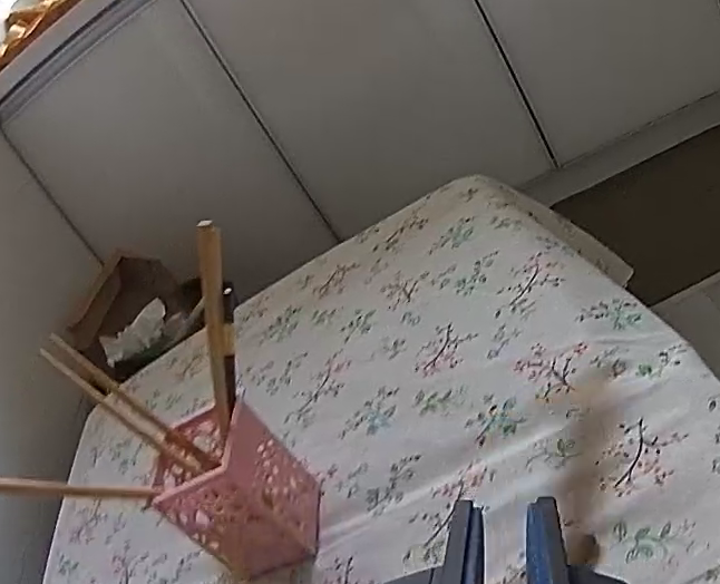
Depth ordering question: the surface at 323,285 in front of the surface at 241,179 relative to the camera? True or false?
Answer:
true
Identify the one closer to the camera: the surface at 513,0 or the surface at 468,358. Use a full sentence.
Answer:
Of the surface at 513,0 and the surface at 468,358, the shallower in depth is the surface at 468,358.
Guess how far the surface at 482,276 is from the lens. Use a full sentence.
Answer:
Along the camera's viewing axis, the surface at 482,276 is 582 mm out.
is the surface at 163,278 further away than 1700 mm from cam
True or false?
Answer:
false
